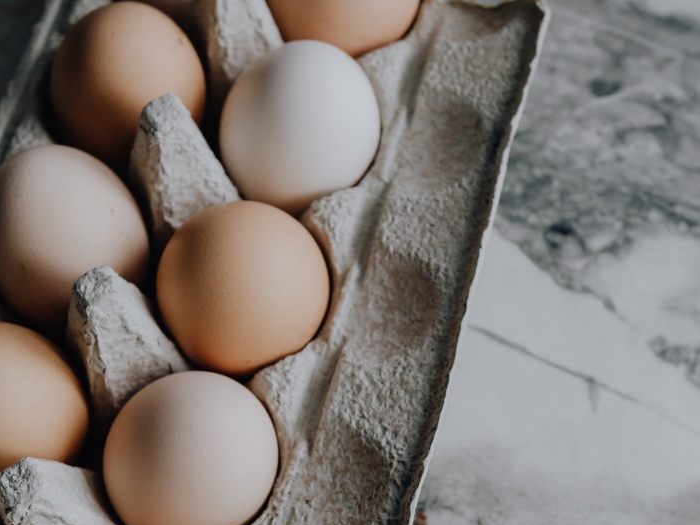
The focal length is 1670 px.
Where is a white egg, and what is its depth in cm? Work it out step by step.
Location: (299, 125)
Edge pixels: (243, 196), (352, 58)
Size in the image = √((352 − 243)² + (196 − 58)²) = 176 px
True size ≈ 4.6 cm
Distance = focal length × true size / size in the image = 1670 × 4.6 / 176 = 43.6 cm
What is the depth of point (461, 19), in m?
0.475
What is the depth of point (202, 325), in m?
0.412
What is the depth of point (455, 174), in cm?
44.6
